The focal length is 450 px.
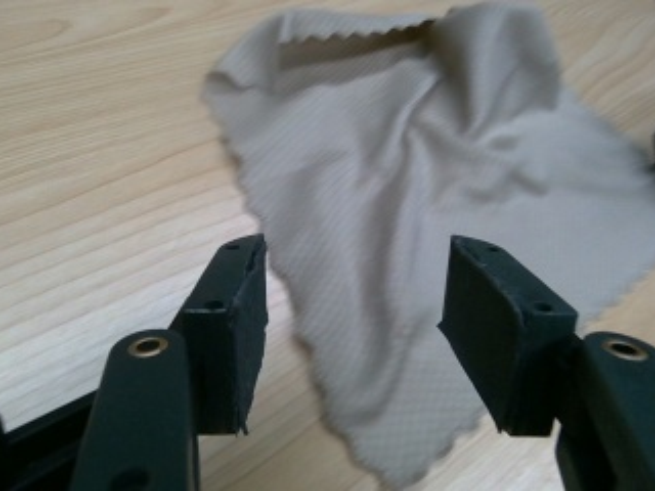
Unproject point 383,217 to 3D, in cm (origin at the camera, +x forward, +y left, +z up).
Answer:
(18.7, -2.3, 1.2)

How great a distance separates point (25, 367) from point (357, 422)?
0.097 meters

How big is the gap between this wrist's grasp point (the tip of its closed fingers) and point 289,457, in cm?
5.7

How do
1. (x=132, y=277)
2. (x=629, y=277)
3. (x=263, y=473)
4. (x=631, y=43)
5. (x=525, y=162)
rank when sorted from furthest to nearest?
(x=631, y=43)
(x=525, y=162)
(x=629, y=277)
(x=132, y=277)
(x=263, y=473)

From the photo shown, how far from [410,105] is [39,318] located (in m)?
0.193

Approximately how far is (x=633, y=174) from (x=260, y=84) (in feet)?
0.688

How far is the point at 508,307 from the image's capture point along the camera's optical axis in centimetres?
7.6

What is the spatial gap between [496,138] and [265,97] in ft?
0.403

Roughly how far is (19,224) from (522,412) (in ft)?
0.514

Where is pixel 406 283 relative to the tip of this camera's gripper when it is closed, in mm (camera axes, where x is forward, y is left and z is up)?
(57, -24, -7)

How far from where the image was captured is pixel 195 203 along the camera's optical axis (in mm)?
167

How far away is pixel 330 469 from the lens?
0.127 metres

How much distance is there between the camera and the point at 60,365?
12.4 cm

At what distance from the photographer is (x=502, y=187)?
0.709ft

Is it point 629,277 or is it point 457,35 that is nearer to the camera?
point 629,277

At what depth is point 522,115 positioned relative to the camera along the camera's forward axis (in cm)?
25.8

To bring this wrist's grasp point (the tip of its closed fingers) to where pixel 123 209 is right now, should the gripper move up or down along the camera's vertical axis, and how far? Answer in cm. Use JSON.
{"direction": "up", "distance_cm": 2.1}

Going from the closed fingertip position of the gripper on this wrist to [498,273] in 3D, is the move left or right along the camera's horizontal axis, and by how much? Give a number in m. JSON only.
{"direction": "right", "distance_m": 0.026}

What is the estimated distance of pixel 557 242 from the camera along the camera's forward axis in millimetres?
205

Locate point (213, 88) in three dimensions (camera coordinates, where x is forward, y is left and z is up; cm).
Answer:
(20.6, 5.3, 7.3)

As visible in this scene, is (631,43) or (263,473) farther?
(631,43)

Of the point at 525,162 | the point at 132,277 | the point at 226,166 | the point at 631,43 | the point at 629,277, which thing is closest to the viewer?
the point at 132,277

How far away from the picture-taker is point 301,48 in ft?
0.760

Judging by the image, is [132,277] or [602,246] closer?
[132,277]

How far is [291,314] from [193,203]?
57 millimetres

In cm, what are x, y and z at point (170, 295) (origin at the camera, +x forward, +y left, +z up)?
(14.4, 5.2, -1.6)

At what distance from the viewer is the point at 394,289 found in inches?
6.61
